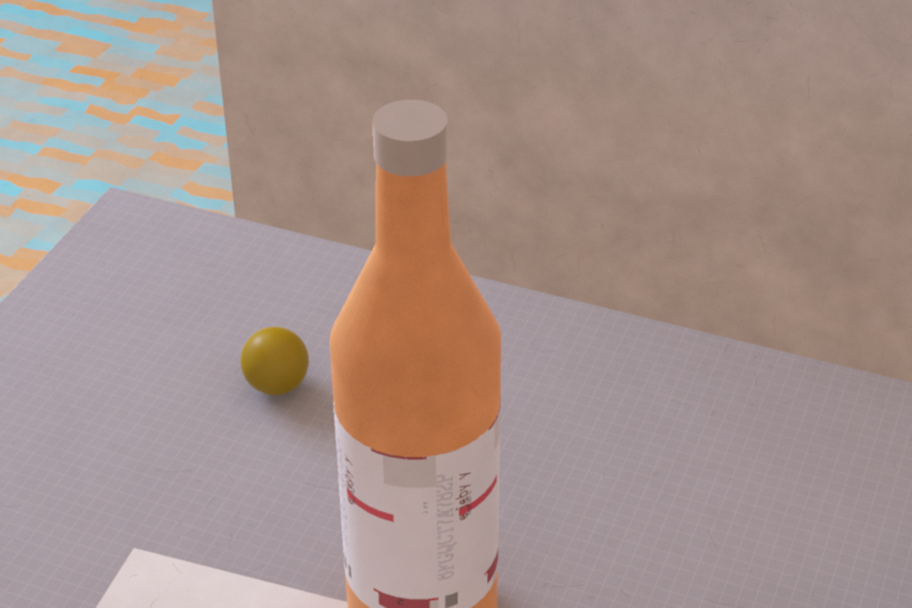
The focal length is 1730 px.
Quick one: point column 132, row 68 nearer the lens than the bottle at column 416, row 391?
no

How far is point column 321, row 365 from where the picture was taken? Tell me briefly.
103.5 centimeters, roughly.

Which object lies further away from the lens, point column 400, row 392 or the ball at column 275, row 360? Answer in a sentence.
The ball at column 275, row 360 lies farther out.

quick check: point column 716, row 575 or point column 481, row 422 closer to cam? Answer in a sentence.
It's point column 481, row 422.

Is it more than 60 centimeters from the camera to point column 556, row 142?
yes

depth from camera for point column 623, row 303
Tell me briefly.
Around 130.4 centimeters.

